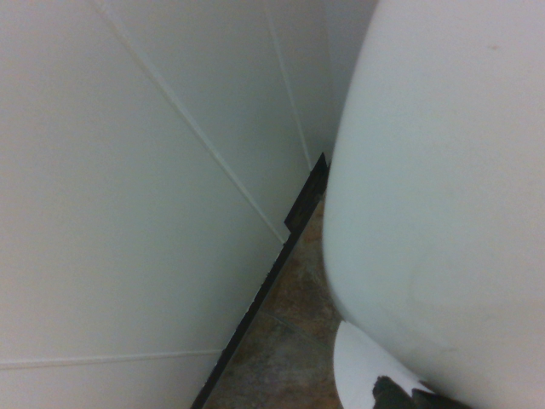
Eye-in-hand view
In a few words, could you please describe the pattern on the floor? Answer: Mottled brown and grey, stone-like
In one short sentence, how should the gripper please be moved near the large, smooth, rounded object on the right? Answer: Move slowly and avoid knocking or scraping its smooth surface.
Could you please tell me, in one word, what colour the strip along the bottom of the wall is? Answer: Black
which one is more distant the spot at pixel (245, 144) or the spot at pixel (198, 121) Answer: The spot at pixel (245, 144).
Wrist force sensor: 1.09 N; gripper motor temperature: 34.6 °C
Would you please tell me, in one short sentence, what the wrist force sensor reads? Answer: The wrist force sensor reads 1.09 N.
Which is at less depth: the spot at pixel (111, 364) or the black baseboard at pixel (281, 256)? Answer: The spot at pixel (111, 364).
